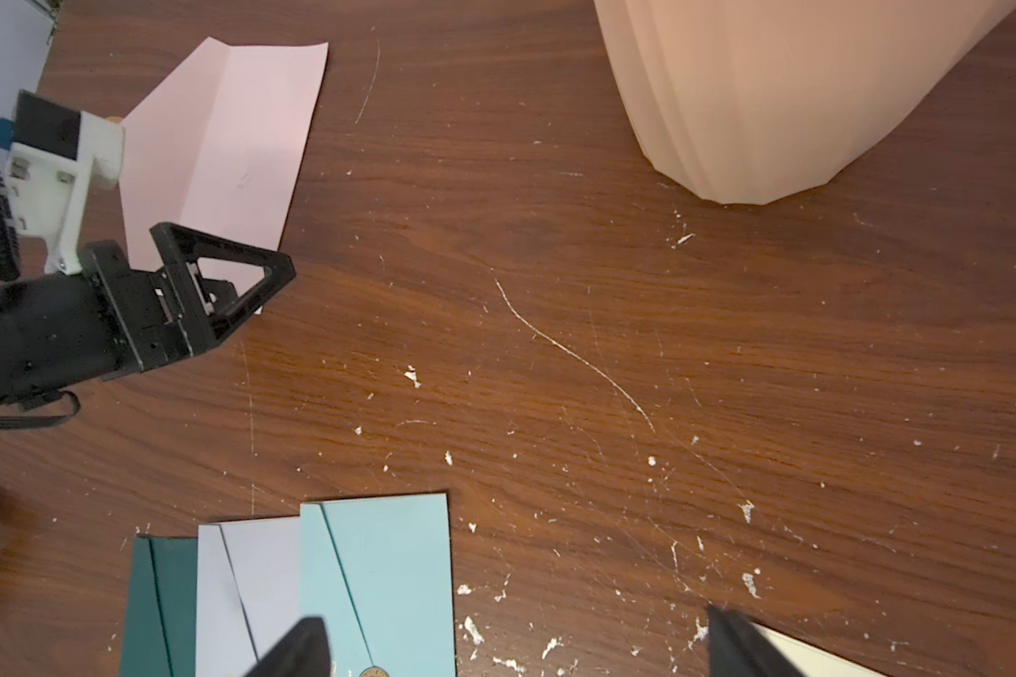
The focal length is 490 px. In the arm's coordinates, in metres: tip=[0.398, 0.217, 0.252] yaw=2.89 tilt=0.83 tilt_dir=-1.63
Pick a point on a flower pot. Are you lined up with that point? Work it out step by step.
Flower pot: pixel (775, 56)
Spot straight below the gripper: (572, 582)
Gap right in the picture ≈ 0.096 m
Gap up in the picture ≈ 0.182 m
Picture right, in the arm's axes = (cos(yaw), sin(yaw)) = (cos(2.89), sin(2.89)) = (-0.969, 0.249)
Picture up, in the arm's axes = (-sin(yaw), cos(yaw)) = (-0.249, -0.969)
Move = gap right * picture right + gap up * picture up = 0.096 * (-0.969, 0.249) + 0.182 * (-0.249, -0.969) = (-0.138, -0.152) m
Target = tip + move = (0.398, 0.217) + (-0.138, -0.152) = (0.260, 0.065) m
Distance to move = sqrt((-0.138)^2 + (-0.152)^2) = 0.205 m
Lined up (within 0.02 m)? 0.205 >= 0.02, so no
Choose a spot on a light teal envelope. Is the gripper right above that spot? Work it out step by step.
Light teal envelope: pixel (373, 546)
Spot straight below the gripper: (572, 582)
Gap right in the picture ≈ -0.134 m
Gap up in the picture ≈ 0.018 m
Picture right, in the arm's axes = (cos(yaw), sin(yaw)) = (cos(2.89), sin(2.89)) = (-0.969, 0.249)
Picture up, in the arm's axes = (-sin(yaw), cos(yaw)) = (-0.249, -0.969)
Move = gap right * picture right + gap up * picture up = -0.134 * (-0.969, 0.249) + 0.018 * (-0.249, -0.969) = (0.125, -0.051) m
Target = tip + move = (0.398, 0.217) + (0.125, -0.051) = (0.523, 0.166) m
Distance to move = sqrt(0.125^2 + (-0.051)^2) = 0.135 m
Lined up (within 0.02 m)? 0.135 >= 0.02, so no
